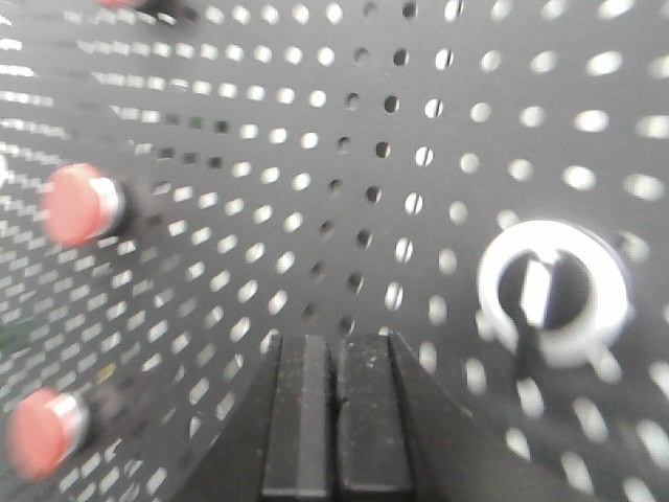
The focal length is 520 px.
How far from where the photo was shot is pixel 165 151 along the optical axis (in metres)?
0.241

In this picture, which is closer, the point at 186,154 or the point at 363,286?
the point at 363,286

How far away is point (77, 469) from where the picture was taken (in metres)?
0.273

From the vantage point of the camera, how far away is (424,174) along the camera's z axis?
0.168 meters

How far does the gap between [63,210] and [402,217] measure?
0.169 meters

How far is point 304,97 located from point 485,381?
117 millimetres

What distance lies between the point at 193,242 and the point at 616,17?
17.4 cm

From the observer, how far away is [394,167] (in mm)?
173

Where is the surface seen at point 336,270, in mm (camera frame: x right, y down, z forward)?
(1, 13, 186)

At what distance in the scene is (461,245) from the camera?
0.160 m

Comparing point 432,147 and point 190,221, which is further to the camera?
point 190,221

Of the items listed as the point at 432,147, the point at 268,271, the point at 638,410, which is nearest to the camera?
the point at 638,410

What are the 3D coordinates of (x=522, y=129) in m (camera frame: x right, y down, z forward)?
(0.055, -0.031, 0.152)

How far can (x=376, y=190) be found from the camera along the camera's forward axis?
0.587 ft

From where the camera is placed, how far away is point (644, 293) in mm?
134

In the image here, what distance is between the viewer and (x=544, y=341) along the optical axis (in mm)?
140

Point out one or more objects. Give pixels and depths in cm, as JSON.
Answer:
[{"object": "silver-ringed switch", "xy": [554, 288], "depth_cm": 14.1}]

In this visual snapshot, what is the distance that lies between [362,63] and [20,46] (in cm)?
25.2
